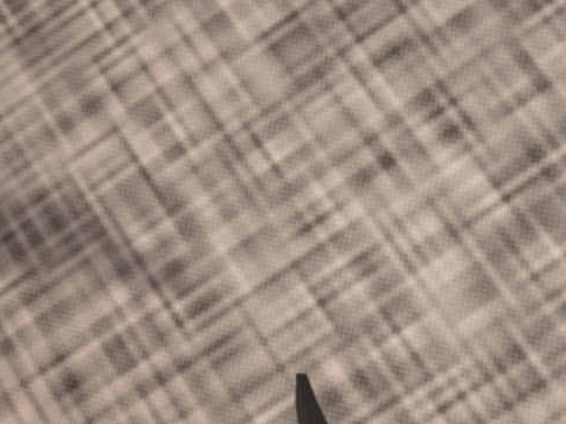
Measure pixel (263,144) to pixel (409,194), straight line.
(A) 152 millimeters
(B) 108 millimeters
(C) 55 millimeters
(D) 77 millimeters
(C) 55 millimeters
Measure pixel (154,336) to pixel (126,82), straight line.
(A) 95 millimeters
(B) 145 millimeters
(C) 343 millimeters
(D) 223 millimeters
(A) 95 millimeters
Measure pixel (268,307) to pixel (82,286), straight line.
(A) 68 millimeters
(B) 31 millimeters
(C) 14 millimeters
(D) 6 millimeters
(A) 68 millimeters
Guess how far pixel (126,82) is from the lens.
(A) 149 millimeters
(B) 226 millimeters
(B) 226 millimeters
From where this photo was taken, how far away is pixel (268,307)?
(A) 140 millimeters
(B) 91 millimeters
(C) 216 millimeters
(C) 216 millimeters
depth from camera for pixel (154,336)
(A) 560 millimeters
(B) 899 millimeters
(C) 217 millimeters
(D) 348 millimeters
(C) 217 millimeters
Could you estimate how far pixel (409,194) is from the camera?
(A) 217 millimeters
(B) 45 millimeters
(C) 477 millimeters
(D) 99 millimeters
(A) 217 millimeters
